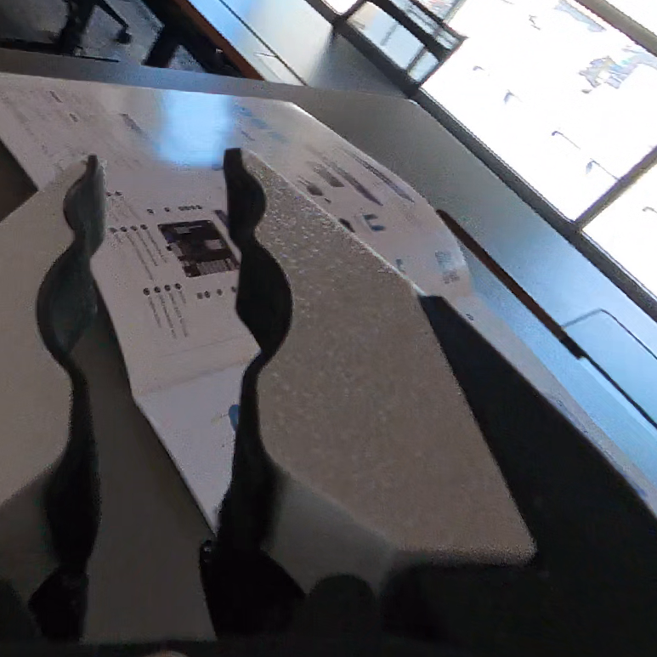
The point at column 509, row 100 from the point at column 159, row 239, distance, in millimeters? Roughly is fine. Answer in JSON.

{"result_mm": 3702}

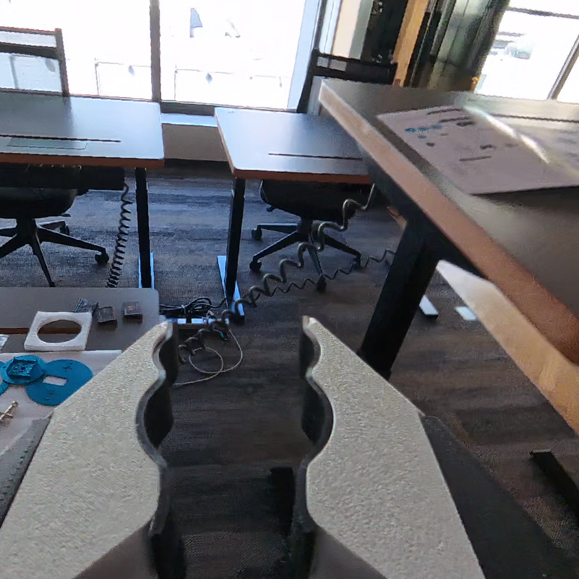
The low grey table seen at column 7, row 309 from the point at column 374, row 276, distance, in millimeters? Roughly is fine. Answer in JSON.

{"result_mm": 2117}

